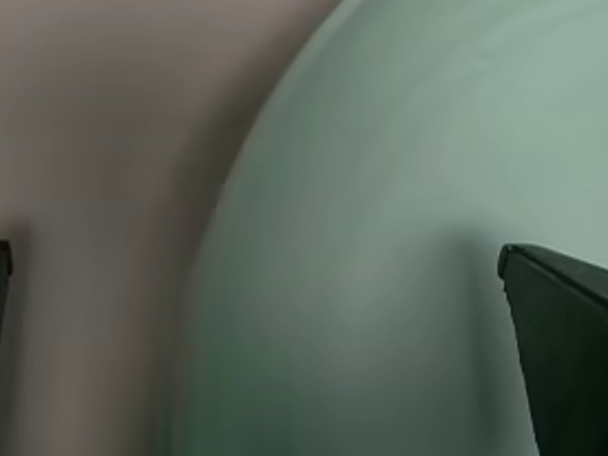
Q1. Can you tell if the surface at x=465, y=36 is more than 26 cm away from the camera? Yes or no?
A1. no

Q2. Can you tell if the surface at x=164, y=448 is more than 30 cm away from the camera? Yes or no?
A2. no

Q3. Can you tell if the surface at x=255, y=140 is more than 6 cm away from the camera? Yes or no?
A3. yes

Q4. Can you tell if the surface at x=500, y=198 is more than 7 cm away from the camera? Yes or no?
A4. yes

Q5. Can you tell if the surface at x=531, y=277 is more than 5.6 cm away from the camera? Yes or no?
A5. yes

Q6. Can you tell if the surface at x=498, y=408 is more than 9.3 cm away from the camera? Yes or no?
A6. yes

